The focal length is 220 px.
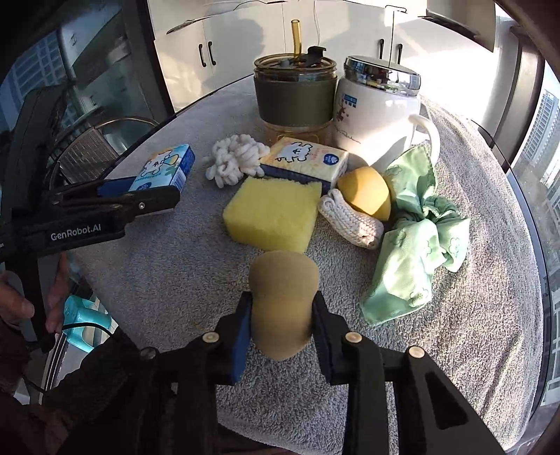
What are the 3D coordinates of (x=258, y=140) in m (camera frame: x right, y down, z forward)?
(-0.030, -0.134, 0.259)

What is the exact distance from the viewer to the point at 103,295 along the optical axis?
15.1 cm

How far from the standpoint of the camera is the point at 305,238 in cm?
14.9

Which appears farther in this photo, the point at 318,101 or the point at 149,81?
the point at 149,81

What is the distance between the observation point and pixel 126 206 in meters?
0.111

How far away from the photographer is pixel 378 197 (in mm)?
151

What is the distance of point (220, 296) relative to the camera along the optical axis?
0.489 feet

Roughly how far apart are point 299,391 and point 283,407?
1.5 centimetres

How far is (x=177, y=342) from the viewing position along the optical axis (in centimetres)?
13.0

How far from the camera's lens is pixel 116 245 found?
0.600ft

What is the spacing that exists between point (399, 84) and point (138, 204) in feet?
0.733

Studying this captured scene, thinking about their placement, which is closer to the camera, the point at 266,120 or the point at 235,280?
the point at 235,280

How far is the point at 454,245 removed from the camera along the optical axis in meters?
0.116

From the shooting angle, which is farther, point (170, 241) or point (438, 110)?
point (438, 110)

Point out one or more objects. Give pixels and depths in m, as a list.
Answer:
- yellow sponge block (273,214): 0.154 m
- tan makeup sponge (284,301): 0.097 m

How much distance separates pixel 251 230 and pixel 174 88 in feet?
4.152

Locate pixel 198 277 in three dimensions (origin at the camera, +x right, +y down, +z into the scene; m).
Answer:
(-0.064, 0.027, 0.158)

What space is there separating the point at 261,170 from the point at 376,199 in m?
0.106
